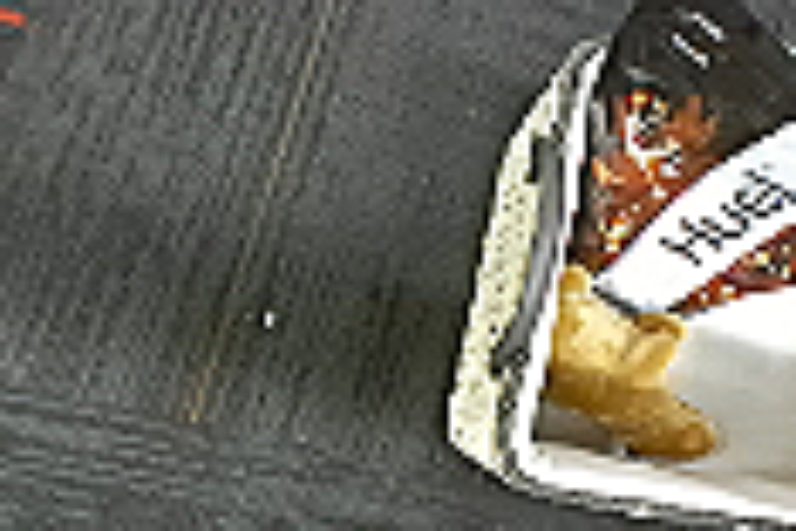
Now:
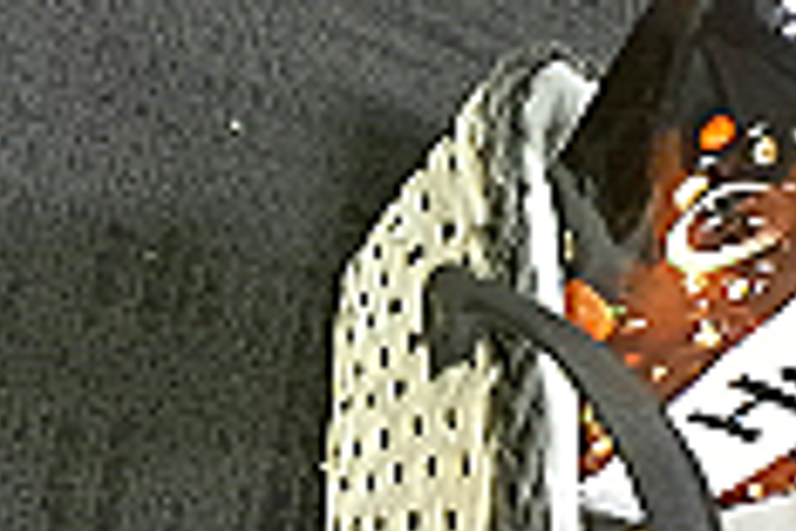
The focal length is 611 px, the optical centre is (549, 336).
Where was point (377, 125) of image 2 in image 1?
hidden
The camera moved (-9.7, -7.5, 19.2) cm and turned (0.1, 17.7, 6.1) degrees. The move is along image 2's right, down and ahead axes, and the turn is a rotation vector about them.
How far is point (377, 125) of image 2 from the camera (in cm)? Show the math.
Same point in image 1: hidden, so can't triangulate
Estimated depth ≈ 32.7 cm
